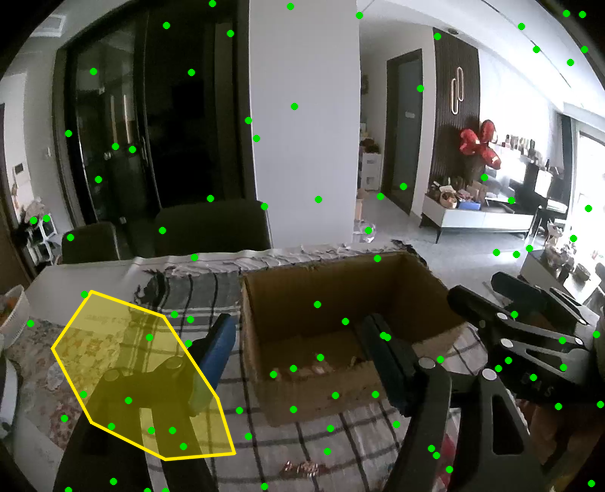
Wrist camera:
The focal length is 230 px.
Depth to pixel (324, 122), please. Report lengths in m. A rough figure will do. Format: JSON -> {"result_m": 1.11}
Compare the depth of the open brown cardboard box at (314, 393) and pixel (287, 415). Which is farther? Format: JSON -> {"result": "pixel (287, 415)"}
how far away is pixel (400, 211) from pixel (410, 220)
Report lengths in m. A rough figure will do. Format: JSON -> {"result_m": 0.28}
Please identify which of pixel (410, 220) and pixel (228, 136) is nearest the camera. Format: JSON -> {"result": "pixel (228, 136)"}
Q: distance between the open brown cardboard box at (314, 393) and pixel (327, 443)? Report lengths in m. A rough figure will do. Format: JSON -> {"result_m": 0.12}
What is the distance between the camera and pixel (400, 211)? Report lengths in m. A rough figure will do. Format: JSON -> {"result_m": 2.74}
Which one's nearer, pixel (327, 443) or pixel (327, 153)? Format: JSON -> {"result": "pixel (327, 443)"}
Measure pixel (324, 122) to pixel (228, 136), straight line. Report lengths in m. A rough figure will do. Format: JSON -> {"result_m": 0.57}
